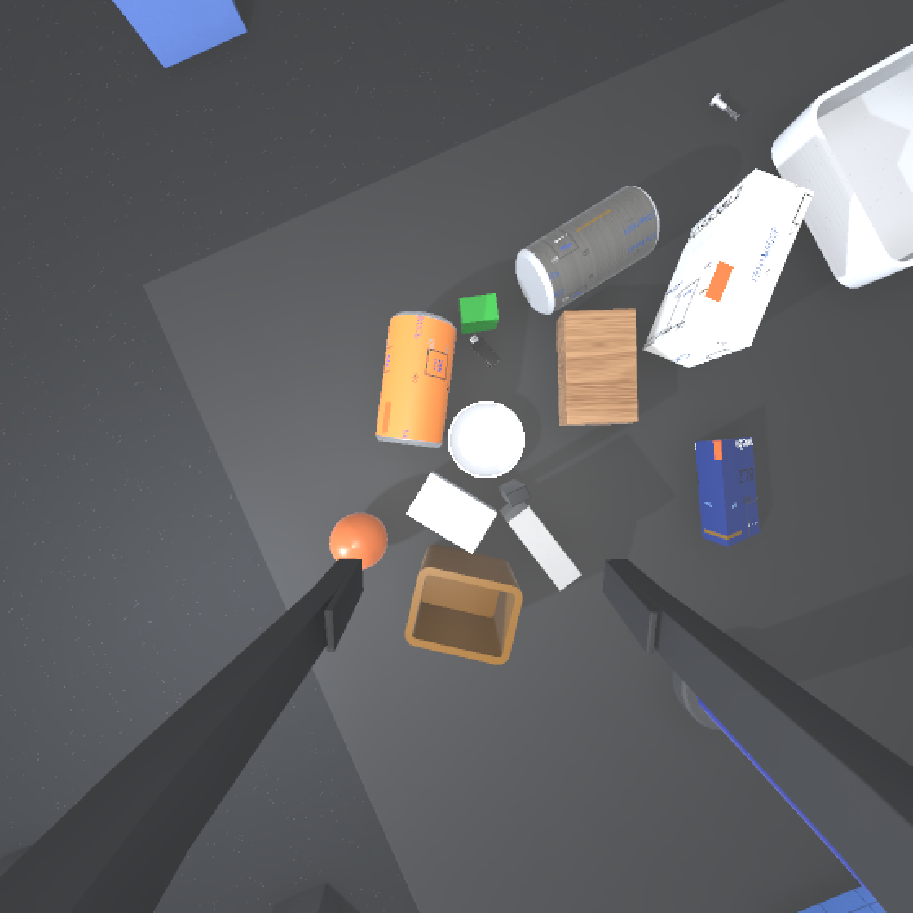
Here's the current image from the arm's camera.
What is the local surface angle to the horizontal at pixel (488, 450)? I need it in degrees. 0 degrees
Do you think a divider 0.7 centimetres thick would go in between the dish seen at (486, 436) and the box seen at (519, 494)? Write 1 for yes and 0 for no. 1
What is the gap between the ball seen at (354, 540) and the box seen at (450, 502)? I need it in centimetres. 2.7 centimetres
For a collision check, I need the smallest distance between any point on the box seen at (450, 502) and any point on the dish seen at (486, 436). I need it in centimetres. 1.8 centimetres
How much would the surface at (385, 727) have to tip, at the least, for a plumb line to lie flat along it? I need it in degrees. 90 degrees
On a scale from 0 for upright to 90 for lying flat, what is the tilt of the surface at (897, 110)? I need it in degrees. 90 degrees
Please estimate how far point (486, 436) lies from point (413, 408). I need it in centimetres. 9.8 centimetres
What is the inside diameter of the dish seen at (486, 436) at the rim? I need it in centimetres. 7.7 centimetres
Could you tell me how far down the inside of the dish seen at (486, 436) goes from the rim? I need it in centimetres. 1.0 centimetres
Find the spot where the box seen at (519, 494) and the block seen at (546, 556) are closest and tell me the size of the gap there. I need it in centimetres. 0.6 centimetres
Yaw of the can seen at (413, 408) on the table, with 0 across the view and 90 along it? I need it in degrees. 83 degrees
